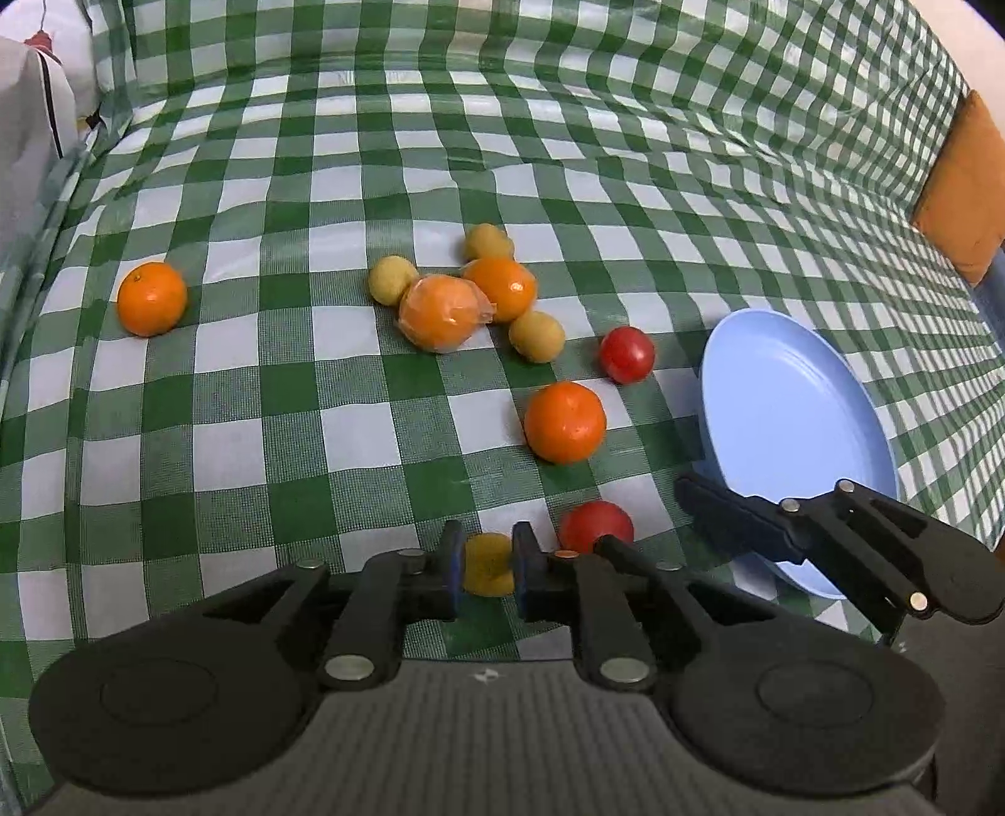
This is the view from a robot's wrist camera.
Question: Do you know how wide the small yellow-brown fruit at <535, 335> is? Report lengths in cm.
Answer: Approx. 2.9 cm

Question: Find the depth of the small yellow-brown fruit at <535, 335>. Report lengths in cm.
Answer: Approx. 23.9 cm

Question: Give me the range from the camera to the plate. Report lengths in cm.
Answer: Approx. 27.4 cm

Question: I want to know how far the green-and-white checked cloth is from the camera. Report lengths in cm.
Answer: Approx. 38.3 cm

